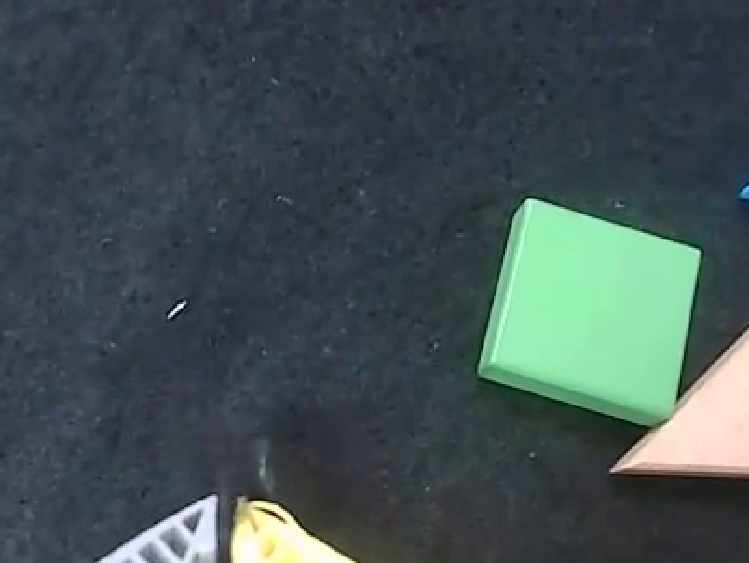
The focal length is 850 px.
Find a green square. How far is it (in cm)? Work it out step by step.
Pixel: (589, 321)
Edge pixels: (497, 285), (683, 339)
Span in pixels = √((683 - 497)² + (339 - 285)²) = 194 px
True span ≈ 3.5 cm
Depth = focal length · true span / span in pixels = 850 · 3.5 / 194 = 15.3 cm
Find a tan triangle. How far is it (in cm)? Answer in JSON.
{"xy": [738, 424], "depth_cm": 15.4}
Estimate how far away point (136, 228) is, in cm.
16.5
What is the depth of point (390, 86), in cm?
17.4
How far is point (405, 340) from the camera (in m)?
0.162
